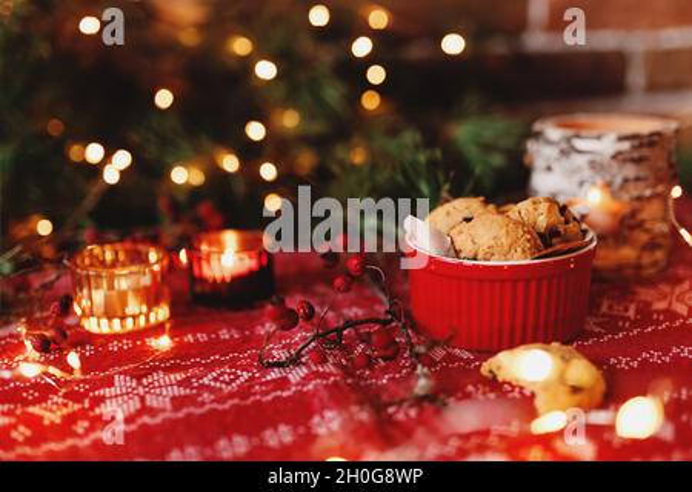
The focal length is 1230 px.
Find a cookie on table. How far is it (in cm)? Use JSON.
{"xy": [555, 378], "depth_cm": 64.8}
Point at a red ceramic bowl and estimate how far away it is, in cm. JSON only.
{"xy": [502, 299], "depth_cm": 70.2}
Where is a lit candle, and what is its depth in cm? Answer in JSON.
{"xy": [120, 288], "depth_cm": 74.1}
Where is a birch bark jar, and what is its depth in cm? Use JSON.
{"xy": [611, 183], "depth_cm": 80.1}
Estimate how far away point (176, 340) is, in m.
0.74
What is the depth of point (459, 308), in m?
0.71
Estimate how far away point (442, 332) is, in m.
0.72
